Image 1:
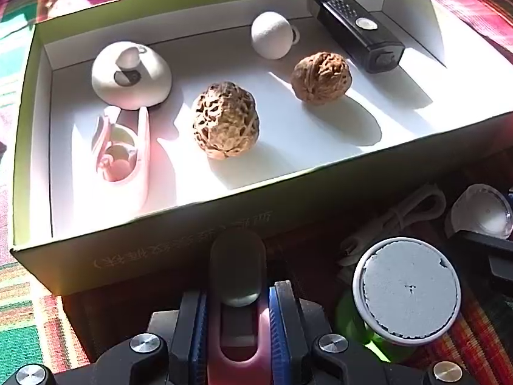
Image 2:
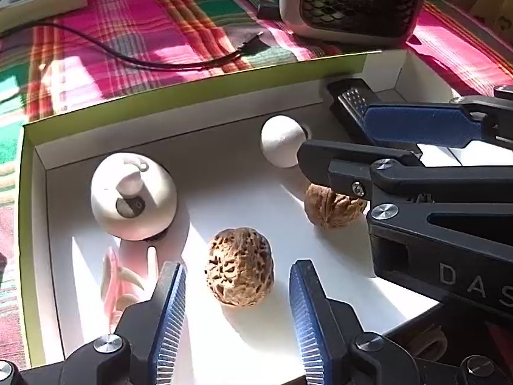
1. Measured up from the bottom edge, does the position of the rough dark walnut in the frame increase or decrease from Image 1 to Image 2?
decrease
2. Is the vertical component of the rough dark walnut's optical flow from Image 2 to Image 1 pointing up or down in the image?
up
